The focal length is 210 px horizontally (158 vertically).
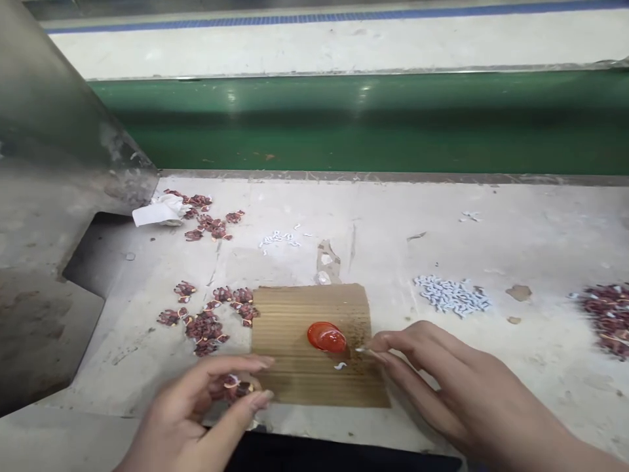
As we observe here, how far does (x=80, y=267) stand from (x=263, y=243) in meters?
0.269

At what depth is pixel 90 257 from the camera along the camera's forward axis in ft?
0.727

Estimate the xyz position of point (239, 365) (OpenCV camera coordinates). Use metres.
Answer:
(-0.056, 0.133, 0.148)

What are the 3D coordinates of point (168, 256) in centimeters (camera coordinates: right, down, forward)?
(-20.2, 3.8, 25.0)

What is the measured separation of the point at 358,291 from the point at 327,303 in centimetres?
4.5

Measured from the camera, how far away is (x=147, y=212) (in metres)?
0.219

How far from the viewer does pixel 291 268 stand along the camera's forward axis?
0.282 meters

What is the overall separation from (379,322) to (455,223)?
0.222 metres

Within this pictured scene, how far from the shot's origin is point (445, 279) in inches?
12.81

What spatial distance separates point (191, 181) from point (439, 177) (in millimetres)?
409

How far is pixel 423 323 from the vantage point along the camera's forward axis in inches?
7.83

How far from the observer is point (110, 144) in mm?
191

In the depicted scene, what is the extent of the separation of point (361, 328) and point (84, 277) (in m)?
0.375

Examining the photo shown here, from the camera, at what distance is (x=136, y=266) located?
233 millimetres

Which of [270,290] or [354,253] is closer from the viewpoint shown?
[270,290]

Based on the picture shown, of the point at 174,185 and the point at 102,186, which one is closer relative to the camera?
the point at 102,186

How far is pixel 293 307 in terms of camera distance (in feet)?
0.841

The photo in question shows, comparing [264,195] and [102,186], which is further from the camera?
[264,195]

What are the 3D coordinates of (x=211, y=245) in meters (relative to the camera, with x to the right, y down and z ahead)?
(-0.145, 0.019, 0.272)

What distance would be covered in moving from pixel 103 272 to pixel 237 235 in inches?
7.98

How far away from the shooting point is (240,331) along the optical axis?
230 millimetres
